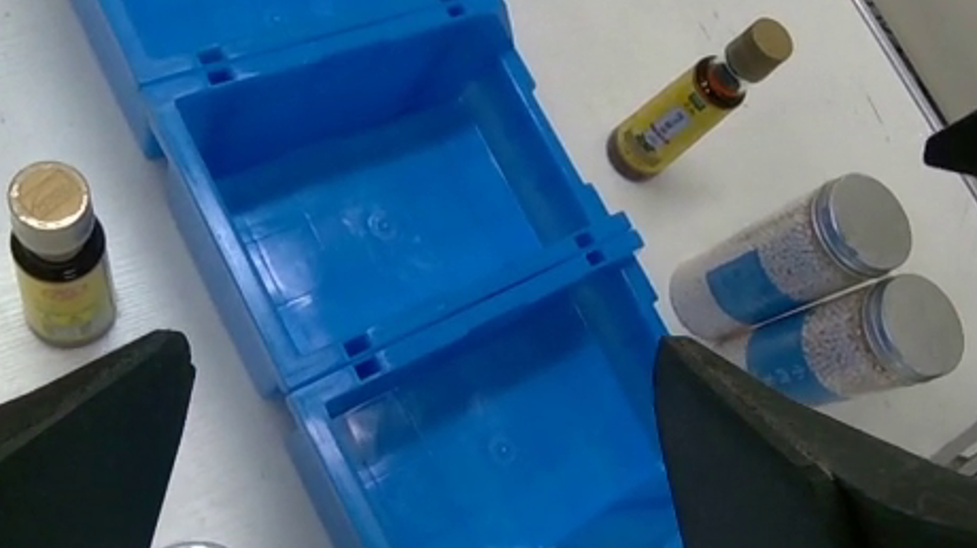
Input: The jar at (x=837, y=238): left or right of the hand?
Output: The answer is right.
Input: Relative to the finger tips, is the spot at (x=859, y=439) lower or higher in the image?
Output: The spot at (x=859, y=439) is lower in the image.
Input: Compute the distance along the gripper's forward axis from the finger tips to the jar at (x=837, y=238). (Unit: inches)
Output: About 8.2 inches, forward only.
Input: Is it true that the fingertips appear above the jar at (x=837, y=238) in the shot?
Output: No.
